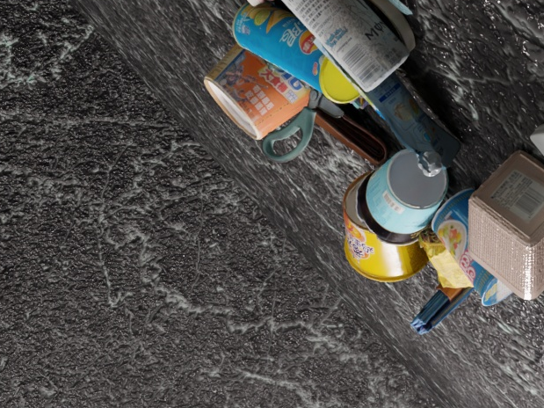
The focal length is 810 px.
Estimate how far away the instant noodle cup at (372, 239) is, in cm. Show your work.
Edges: (349, 185), (411, 276)
Actual span across the line of sight ≈ 15.7 cm
Span in the image = √((411 − 349)² + (276 − 185)²) = 110 px
Depth = focal length × actual span / span in the image = 810 × 15.7 / 110 = 115.6 cm
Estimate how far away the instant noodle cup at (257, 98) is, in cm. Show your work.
Edges: (221, 59), (288, 121)
Actual span across the line of sight ≈ 13.4 cm
Span in the image = √((288 − 221)² + (121 − 59)²) = 91 px
Depth = focal length × actual span / span in the image = 810 × 13.4 / 91 = 119.3 cm
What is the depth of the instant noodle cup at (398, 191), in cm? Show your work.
Edges: (419, 155), (372, 230)
Actual span across the line of sight ≈ 11.2 cm
Span in the image = √((419 − 372)² + (230 − 155)²) = 89 px
Depth = focal length × actual span / span in the image = 810 × 11.2 / 89 = 101.9 cm
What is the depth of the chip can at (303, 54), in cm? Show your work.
Edges: (232, 23), (361, 100)
Actual span across the line of sight ≈ 18.1 cm
Span in the image = √((361 − 232)² + (100 − 23)²) = 150 px
Depth = focal length × actual span / span in the image = 810 × 18.1 / 150 = 97.7 cm
